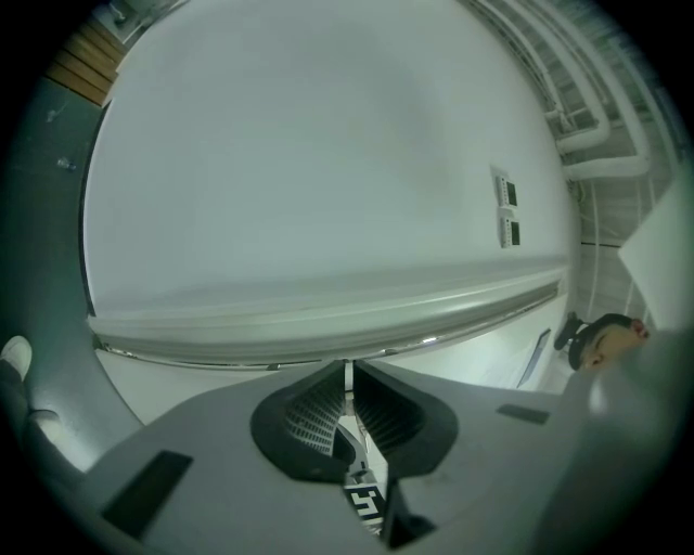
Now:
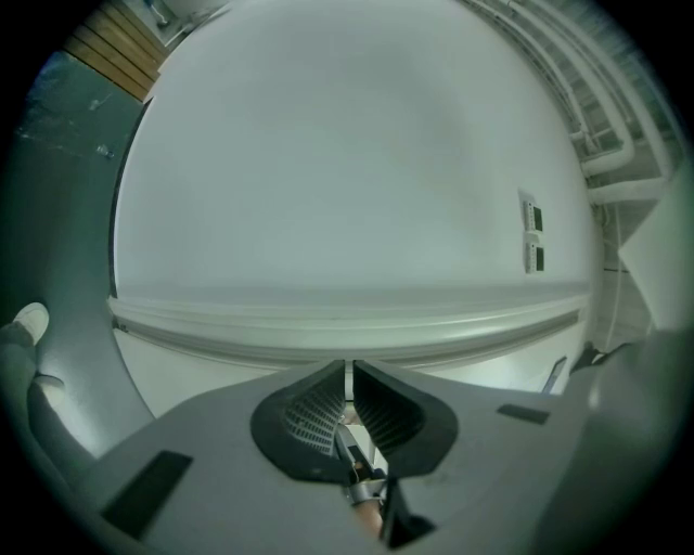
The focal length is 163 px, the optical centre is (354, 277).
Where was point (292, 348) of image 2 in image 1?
[280, 342]
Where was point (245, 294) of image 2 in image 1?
[227, 294]
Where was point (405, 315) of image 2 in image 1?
[386, 298]
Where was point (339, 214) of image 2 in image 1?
[311, 203]
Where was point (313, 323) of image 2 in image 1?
[297, 315]
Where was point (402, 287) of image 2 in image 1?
[382, 270]
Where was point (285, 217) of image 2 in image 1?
[257, 212]
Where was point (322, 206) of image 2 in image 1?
[293, 197]
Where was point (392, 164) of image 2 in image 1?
[361, 147]
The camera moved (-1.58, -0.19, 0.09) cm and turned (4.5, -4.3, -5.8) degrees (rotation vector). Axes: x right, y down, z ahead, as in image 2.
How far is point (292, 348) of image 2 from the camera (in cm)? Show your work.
Match in image 1: (280, 342)
Lens distortion: too large to triangulate
Depth ≈ 28.6 cm
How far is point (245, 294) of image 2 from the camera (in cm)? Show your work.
Match in image 1: (227, 294)
Lens distortion: too large to triangulate
Depth ≈ 28.5 cm
